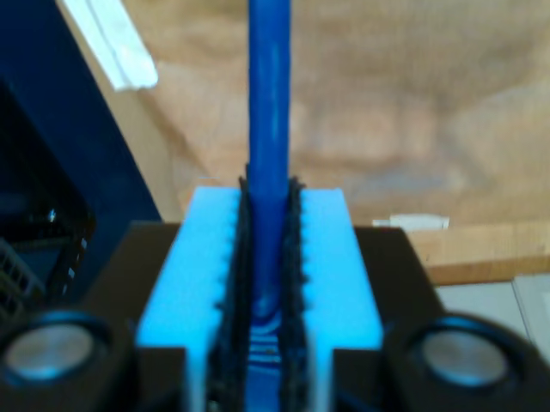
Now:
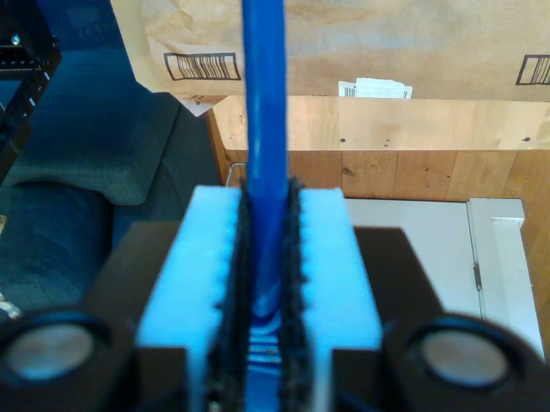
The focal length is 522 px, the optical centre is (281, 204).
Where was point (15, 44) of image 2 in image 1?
[51, 220]
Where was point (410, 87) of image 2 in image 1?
[447, 218]
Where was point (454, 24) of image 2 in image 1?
[483, 160]
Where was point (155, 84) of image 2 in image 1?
hidden
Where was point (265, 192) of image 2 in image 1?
moved
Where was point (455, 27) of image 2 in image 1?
[485, 162]
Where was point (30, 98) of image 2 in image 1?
[70, 268]
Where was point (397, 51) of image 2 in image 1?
[428, 189]
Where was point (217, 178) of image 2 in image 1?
hidden
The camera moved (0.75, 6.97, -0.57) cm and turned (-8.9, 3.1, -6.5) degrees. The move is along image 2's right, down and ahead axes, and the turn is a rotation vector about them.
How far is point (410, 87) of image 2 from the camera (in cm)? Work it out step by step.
Same point in image 1: (447, 218)
Lens distortion: small
Without the rotation = (447, 218) rotated by (8.9, -3.1, 6.5) degrees = (419, 154)
Disparity in y = 154 - 87 = 67 px
Pixels from centre = 154 - 204 = -50 px
Depth = (focal length × move down - pixels from centre × move ahead) / disparity = (522 × 6.97 - (-50) × (-0.57)) / 67 = (3638.34 - 28.5) / 67 = 3609.84 / 67 = 53.9 cm
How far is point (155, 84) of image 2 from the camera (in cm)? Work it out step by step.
Same point in image 1: hidden, so can't triangulate
Depth ≈ 58.3 cm
